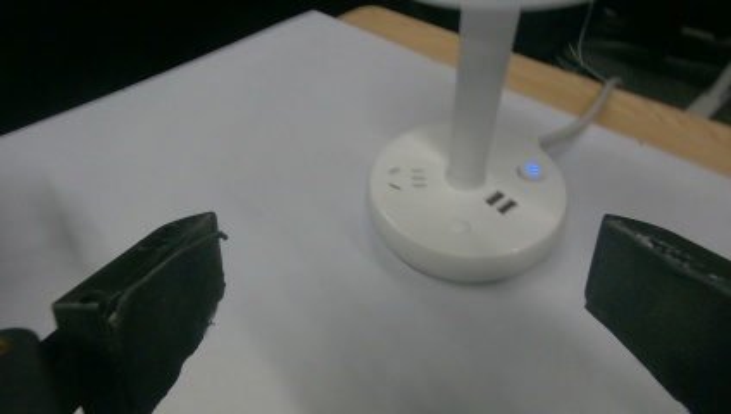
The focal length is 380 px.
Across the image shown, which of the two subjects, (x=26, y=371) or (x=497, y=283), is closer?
(x=26, y=371)

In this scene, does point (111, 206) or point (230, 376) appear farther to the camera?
point (111, 206)

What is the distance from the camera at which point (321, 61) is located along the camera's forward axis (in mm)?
399

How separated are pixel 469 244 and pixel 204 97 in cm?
29.7

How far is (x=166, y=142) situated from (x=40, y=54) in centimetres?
22.6

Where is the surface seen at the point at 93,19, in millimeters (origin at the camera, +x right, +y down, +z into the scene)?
(-305, -211, 419)

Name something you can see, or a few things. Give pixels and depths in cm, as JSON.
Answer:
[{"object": "lit blue button", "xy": [533, 169], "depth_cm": 22.3}]

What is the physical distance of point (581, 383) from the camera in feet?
0.569

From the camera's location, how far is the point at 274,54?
0.415 meters

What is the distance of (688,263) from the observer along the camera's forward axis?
6.6 centimetres

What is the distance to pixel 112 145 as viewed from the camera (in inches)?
12.53

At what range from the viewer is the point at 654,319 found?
70mm

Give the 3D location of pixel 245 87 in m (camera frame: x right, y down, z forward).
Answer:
(-0.118, -0.119, 0.372)

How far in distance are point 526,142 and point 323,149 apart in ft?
0.490

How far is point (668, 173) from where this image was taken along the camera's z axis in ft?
0.848

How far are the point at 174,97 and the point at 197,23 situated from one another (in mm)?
176

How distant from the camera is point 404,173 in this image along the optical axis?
0.232m

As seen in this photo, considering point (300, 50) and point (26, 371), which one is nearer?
point (26, 371)
